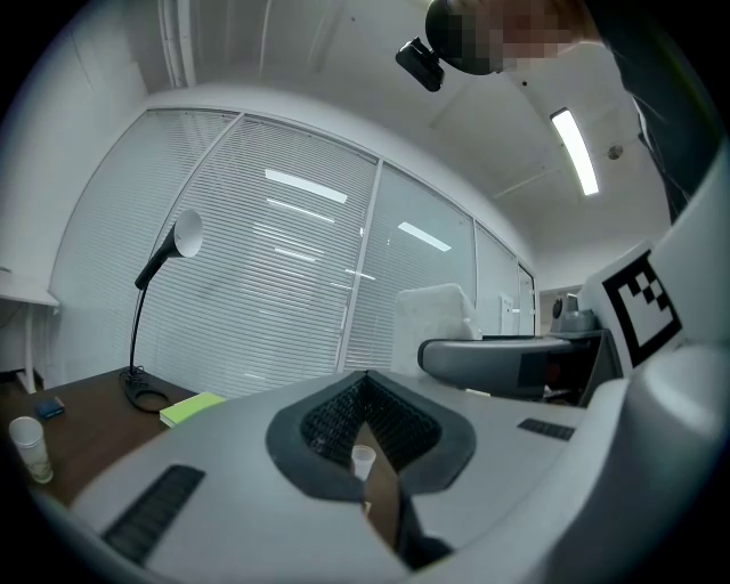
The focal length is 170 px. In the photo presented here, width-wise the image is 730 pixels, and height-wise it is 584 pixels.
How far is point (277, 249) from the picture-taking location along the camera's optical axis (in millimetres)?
742

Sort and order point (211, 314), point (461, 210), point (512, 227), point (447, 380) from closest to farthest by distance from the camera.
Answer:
point (447, 380) < point (211, 314) < point (461, 210) < point (512, 227)

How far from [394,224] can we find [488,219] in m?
1.403

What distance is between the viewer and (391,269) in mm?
977

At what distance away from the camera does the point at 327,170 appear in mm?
903

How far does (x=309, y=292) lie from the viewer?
779 mm

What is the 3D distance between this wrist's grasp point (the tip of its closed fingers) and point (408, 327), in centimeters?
4.6

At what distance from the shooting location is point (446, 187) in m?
1.356

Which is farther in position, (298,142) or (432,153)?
(432,153)

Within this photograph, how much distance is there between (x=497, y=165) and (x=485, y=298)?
2061 mm

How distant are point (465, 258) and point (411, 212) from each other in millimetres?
617

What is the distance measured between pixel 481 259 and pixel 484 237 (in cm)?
28.9

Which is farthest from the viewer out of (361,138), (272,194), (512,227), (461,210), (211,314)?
(512,227)

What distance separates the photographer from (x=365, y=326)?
0.866 meters

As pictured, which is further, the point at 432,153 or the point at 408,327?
the point at 432,153

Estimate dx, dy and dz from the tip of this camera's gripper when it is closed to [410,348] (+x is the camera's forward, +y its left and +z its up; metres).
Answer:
(0.023, -0.029, 0.007)

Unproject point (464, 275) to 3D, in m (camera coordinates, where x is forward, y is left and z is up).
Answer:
(1.261, -0.801, 0.123)

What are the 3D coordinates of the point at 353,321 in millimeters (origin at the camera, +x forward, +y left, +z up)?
(843, 57, -151)

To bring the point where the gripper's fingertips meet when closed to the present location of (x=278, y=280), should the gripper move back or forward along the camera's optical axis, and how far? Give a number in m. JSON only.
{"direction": "forward", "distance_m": 0.618}

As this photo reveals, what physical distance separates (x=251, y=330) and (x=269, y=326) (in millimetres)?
81

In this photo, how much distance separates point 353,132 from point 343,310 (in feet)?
4.228

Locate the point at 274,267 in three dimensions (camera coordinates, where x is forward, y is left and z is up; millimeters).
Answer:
(726, 409, 106)

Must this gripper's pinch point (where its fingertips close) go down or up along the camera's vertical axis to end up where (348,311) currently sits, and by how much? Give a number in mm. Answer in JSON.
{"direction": "down", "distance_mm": 50}

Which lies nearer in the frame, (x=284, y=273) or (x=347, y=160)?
(x=284, y=273)

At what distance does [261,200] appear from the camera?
0.731m

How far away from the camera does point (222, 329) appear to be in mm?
600

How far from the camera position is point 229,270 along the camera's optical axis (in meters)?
0.642
